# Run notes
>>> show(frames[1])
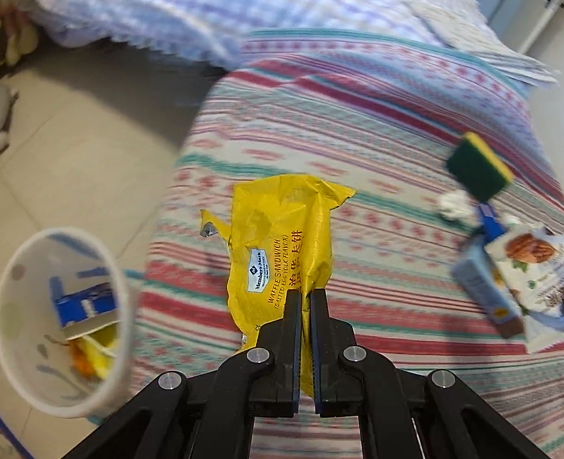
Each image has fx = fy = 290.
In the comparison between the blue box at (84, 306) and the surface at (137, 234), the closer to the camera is the blue box at (84, 306).
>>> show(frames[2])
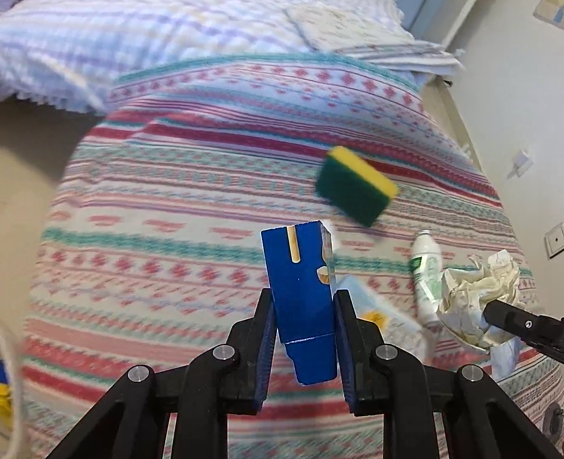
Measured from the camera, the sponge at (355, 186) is 0.304 meters away.
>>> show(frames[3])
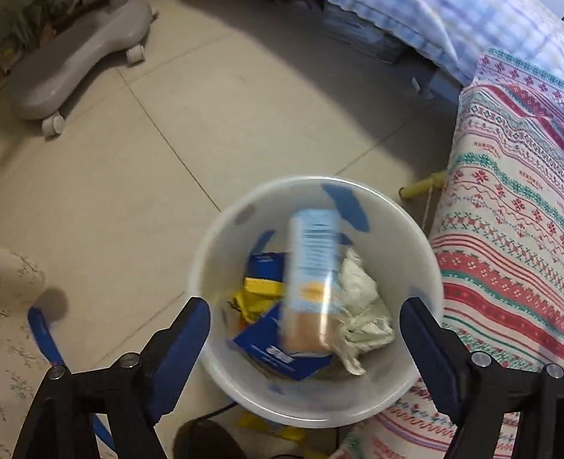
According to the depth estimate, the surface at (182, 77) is 0.657 meters from the camera.
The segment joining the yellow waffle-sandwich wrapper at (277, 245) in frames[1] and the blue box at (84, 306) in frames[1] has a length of 0.313 meters.
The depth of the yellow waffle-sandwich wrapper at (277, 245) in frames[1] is 0.132 meters.
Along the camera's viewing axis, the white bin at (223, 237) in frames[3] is 0.210 meters out.
